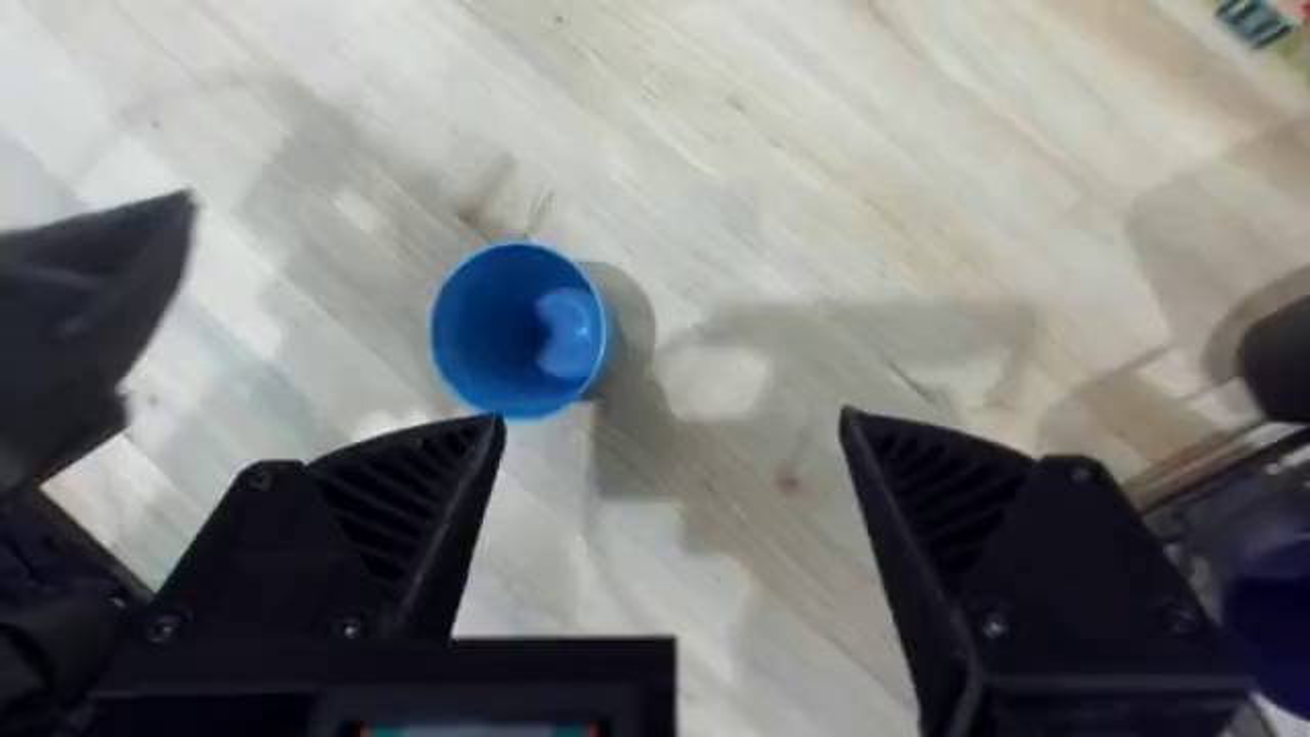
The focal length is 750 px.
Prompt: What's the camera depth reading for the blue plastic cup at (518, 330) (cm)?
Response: ~41.6 cm

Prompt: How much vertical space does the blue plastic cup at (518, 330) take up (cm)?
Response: ~9.4 cm

